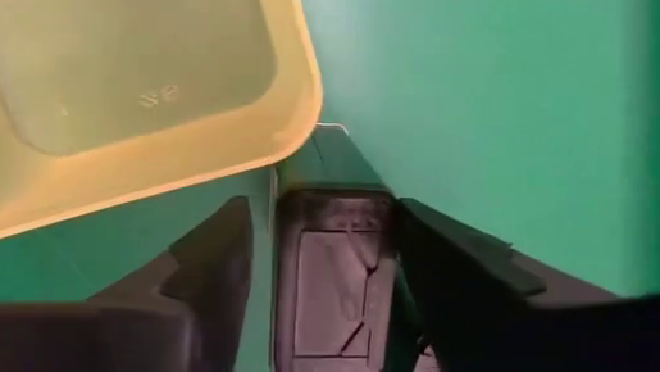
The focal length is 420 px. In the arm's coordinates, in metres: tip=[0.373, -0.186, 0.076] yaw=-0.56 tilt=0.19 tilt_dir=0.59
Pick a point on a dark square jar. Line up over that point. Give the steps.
Dark square jar: pixel (333, 273)
Spot straight below the gripper: (326, 213)
Offset right in the image: about 0.001 m
Offset up in the image: about -0.013 m
Image right, in the arm's axes = (cos(yaw), sin(yaw)) = (cos(-0.56), sin(-0.56)) = (0.847, -0.531)
Image up, in the arm's axes = (-sin(yaw), cos(yaw)) = (0.531, 0.847)
Move = offset right * image right + offset up * image up = 0.001 * (0.847, -0.531) + (-0.013) * (0.531, 0.847) = (-0.006, -0.012) m
New position = tip + move = (0.373, -0.186) + (-0.006, -0.012) = (0.367, -0.198) m
Distance to move = sqrt((-0.006)^2 + (-0.012)^2) = 0.013 m
Lined up before the move (within 0.02 m)? 0.013 < 0.02, so yes
